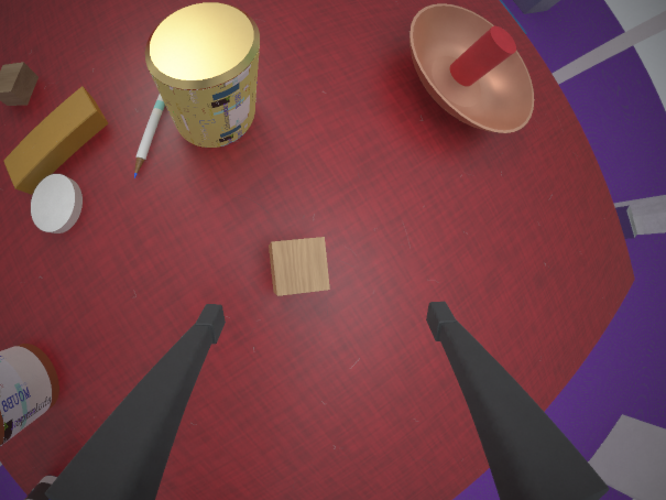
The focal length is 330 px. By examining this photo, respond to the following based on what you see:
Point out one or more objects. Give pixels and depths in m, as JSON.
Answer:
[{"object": "pen", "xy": [149, 133], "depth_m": 0.247}, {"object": "block", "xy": [54, 140], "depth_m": 0.205}, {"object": "cap", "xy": [56, 204], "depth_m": 0.218}, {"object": "cylinder", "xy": [482, 56], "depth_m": 0.279}, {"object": "cube", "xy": [298, 265], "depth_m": 0.243}, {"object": "can", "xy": [207, 71], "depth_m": 0.165}]

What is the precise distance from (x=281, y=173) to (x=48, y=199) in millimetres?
216

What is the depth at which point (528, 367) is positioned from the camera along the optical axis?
344 millimetres

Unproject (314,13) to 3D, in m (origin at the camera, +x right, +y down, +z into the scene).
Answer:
(-0.018, -0.259, 0.300)

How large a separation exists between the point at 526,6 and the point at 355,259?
7.568 ft

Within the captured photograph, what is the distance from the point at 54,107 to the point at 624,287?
0.826 m

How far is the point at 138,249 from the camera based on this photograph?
250mm

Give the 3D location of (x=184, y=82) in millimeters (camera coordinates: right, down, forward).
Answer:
(-85, -98, 162)

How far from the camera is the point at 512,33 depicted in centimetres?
37.6

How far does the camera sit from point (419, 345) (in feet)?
1.008

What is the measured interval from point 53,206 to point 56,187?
0.056ft

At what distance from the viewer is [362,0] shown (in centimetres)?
31.6

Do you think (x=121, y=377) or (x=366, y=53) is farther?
(x=366, y=53)

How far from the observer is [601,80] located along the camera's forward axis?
1.716m

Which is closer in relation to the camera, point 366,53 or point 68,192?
point 68,192

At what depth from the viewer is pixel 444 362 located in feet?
1.028

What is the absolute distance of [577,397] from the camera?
145.4 centimetres
